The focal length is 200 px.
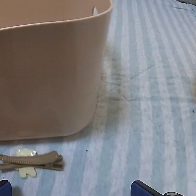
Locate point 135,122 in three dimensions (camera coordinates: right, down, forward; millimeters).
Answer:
(39, 24, 202)

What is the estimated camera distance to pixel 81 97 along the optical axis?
0.146 meters

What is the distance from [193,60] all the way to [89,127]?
22.3 cm

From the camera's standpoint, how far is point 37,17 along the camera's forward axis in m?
0.266

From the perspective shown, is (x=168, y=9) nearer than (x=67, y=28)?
No

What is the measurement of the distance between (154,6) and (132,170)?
1.486 feet

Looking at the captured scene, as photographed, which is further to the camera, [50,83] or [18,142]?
[18,142]

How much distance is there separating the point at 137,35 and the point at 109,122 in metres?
0.200

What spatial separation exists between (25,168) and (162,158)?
0.126 m

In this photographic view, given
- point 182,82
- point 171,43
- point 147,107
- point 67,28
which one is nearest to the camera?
point 67,28

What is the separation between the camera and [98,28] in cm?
11.0

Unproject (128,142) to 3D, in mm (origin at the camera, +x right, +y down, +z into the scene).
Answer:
(29, 41, 185)

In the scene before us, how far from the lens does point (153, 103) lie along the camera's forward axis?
0.223m

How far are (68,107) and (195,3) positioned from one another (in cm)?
69.2

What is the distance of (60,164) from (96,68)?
87 millimetres

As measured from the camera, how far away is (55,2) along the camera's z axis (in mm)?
255

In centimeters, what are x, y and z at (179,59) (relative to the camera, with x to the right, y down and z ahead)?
(13.0, -6.5, 29.9)

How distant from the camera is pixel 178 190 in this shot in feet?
0.505

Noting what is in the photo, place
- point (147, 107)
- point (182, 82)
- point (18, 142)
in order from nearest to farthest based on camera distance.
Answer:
point (18, 142), point (147, 107), point (182, 82)

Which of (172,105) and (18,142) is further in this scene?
(172,105)

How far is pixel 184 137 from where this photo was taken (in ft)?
0.642

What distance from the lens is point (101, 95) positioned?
8.83 inches

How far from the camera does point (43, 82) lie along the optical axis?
0.122 metres
